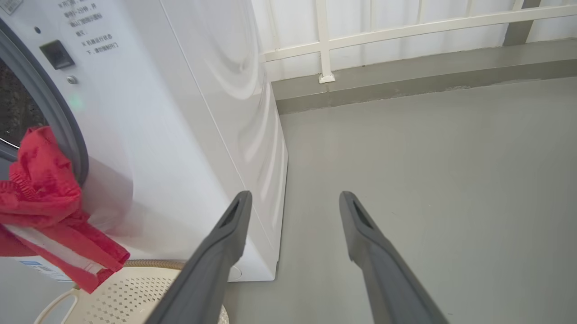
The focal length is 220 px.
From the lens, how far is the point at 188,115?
0.683ft

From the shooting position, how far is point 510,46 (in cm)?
93.4

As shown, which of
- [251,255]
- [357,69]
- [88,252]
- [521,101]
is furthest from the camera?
[357,69]

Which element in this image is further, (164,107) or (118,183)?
(118,183)

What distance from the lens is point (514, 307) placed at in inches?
13.23

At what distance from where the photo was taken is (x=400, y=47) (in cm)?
102.3

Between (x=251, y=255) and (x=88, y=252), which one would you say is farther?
(x=251, y=255)

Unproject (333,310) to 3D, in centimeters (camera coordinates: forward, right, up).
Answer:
(39.2, 8.1, -26.5)

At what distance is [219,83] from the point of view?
0.277 meters

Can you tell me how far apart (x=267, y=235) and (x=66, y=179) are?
0.970 ft

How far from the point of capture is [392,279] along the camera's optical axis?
0.062m

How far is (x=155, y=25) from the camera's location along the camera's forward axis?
0.173 meters

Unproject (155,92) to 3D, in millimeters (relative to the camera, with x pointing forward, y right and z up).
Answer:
(182, -111, 58)

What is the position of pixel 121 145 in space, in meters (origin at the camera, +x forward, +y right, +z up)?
(0.231, -0.178, 0.018)

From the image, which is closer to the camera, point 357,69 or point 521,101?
point 521,101

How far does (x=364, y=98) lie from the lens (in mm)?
929

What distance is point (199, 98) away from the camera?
0.748 feet

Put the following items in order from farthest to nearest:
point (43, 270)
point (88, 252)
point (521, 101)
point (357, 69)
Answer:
point (357, 69)
point (521, 101)
point (43, 270)
point (88, 252)

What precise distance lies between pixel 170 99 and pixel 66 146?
0.171 m

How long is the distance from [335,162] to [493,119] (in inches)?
20.68

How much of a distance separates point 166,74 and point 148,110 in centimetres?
3.7

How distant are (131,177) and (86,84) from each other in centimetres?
10.9

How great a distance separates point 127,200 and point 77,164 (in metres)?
0.073
